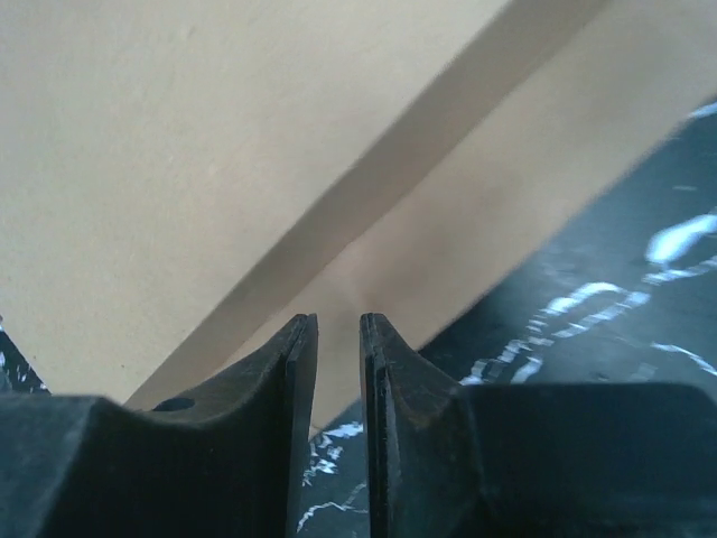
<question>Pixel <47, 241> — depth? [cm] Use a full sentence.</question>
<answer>Seen from the camera, pixel <47, 241> lies at a depth of 17.2cm.</answer>
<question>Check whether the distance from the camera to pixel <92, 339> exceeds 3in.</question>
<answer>yes</answer>
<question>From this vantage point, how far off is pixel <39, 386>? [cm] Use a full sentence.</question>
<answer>The distance from the camera to pixel <39, 386> is 26.0cm.</answer>
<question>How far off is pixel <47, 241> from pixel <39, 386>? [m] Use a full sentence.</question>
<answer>Pixel <47, 241> lies at a distance from pixel <39, 386> of about 0.137m.</answer>
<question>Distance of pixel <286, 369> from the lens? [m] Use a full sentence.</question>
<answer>From the viewpoint of this photo, pixel <286, 369> is 0.098m away.</answer>
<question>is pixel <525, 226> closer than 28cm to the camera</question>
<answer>yes</answer>
